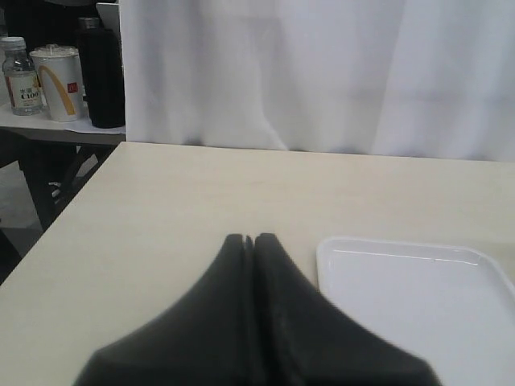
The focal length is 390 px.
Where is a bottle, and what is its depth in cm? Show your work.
Pixel: (20, 76)
Opposite edges: (11, 36), (29, 115)
Span in pixels = √((29 − 11)² + (115 − 36)²) = 81 px
True span ≈ 16.0 cm
Depth = focal length × true span ÷ span in pixels = 390 × 16.0 ÷ 81 = 77.0 cm
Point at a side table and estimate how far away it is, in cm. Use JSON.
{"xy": [56, 129], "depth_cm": 77.9}
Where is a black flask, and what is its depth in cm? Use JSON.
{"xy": [105, 76], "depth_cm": 74.8}
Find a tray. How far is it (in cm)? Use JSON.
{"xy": [418, 298], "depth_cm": 39.2}
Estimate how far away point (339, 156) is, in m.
0.69
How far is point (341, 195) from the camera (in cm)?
57.1
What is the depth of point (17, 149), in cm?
71.5
